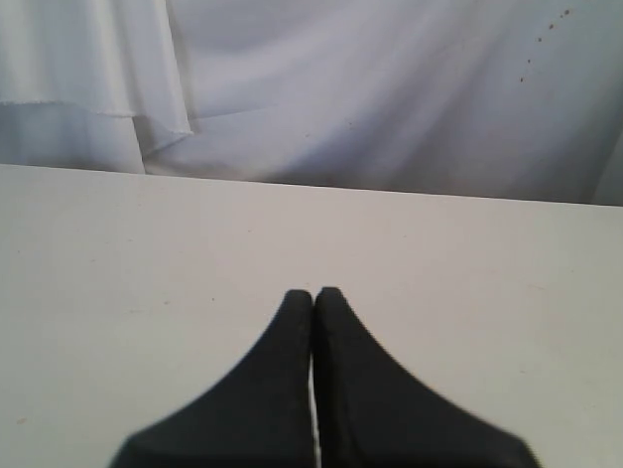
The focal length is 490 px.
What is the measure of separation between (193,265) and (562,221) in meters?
0.462

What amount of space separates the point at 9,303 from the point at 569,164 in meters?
0.770

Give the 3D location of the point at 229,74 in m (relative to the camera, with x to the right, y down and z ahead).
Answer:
(-0.119, -0.232, 0.700)

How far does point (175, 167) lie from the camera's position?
2.554ft

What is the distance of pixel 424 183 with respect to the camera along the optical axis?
2.577 ft

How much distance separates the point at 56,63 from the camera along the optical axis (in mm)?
670

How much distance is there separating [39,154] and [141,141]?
6.03 inches

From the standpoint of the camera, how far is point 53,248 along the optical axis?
0.521m

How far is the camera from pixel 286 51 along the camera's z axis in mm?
684

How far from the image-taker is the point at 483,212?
2.111 feet

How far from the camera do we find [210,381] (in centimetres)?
37.3

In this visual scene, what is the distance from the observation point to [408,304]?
0.463 m

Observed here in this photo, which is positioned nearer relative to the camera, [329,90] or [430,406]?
[430,406]

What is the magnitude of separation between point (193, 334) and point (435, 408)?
372 millimetres

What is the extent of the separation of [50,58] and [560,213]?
719 mm

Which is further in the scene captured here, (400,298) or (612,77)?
(612,77)

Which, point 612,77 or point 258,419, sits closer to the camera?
point 258,419

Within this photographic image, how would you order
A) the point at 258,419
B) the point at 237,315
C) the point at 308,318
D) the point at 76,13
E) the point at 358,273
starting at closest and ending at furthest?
the point at 258,419 < the point at 308,318 < the point at 237,315 < the point at 358,273 < the point at 76,13

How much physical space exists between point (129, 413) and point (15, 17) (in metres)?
0.553

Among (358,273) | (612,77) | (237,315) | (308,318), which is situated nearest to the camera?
(308,318)

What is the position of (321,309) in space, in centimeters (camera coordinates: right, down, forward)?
(0.2, 1.6, 10.3)

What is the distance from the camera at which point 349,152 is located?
0.753 m

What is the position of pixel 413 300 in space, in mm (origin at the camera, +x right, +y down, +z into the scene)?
(97, 63, 468)
